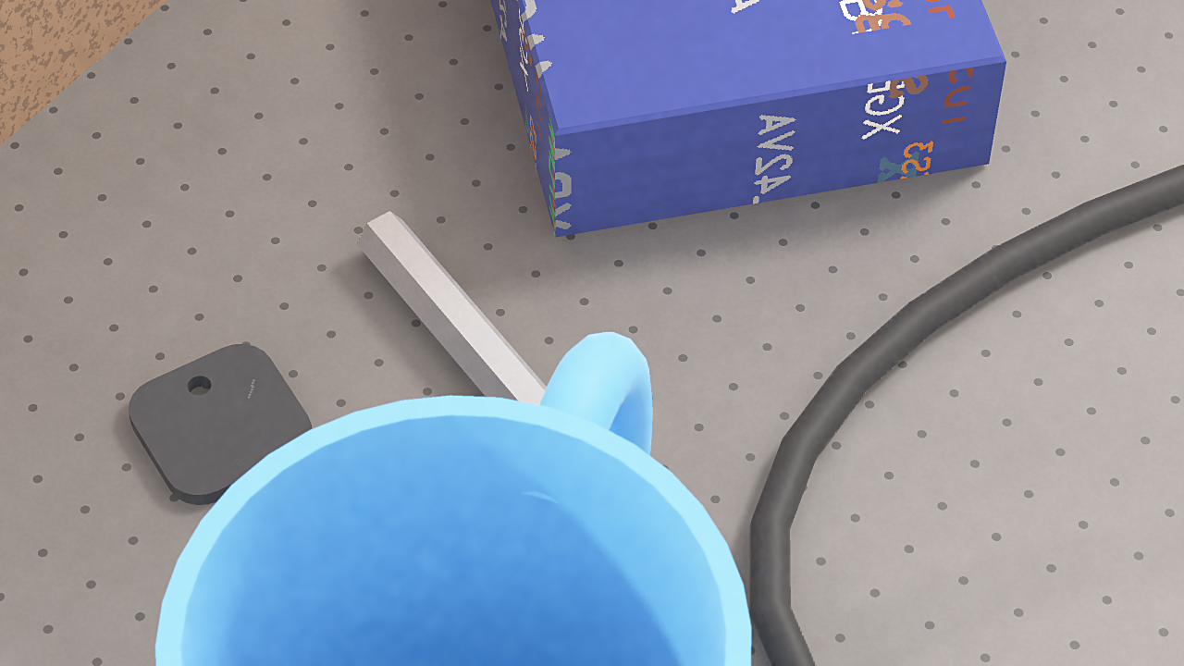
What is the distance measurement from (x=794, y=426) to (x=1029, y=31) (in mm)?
104

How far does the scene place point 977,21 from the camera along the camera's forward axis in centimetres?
51.9

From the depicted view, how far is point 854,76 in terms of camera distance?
0.511 metres

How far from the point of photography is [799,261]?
52.3 centimetres

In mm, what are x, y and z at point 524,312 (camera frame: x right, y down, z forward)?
(-12, -4, 516)

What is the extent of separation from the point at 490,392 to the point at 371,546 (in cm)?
10.2

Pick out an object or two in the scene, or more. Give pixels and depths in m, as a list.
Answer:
- key [215,420]: 0.499 m

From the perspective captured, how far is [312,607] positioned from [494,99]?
0.164 m

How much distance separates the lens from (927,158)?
53.1 cm

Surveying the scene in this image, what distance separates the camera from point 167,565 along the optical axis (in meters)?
0.485

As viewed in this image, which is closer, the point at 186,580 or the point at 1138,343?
the point at 186,580

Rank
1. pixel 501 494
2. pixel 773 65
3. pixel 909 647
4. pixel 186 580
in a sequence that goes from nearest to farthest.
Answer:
pixel 186 580 < pixel 501 494 < pixel 909 647 < pixel 773 65

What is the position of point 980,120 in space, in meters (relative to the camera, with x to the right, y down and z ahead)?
(0.068, -0.037, 0.525)

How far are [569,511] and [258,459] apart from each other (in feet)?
0.373

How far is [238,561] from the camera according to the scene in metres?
0.379

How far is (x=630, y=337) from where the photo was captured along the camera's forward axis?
513 millimetres

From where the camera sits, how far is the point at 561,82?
0.510m

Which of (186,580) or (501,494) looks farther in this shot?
(501,494)
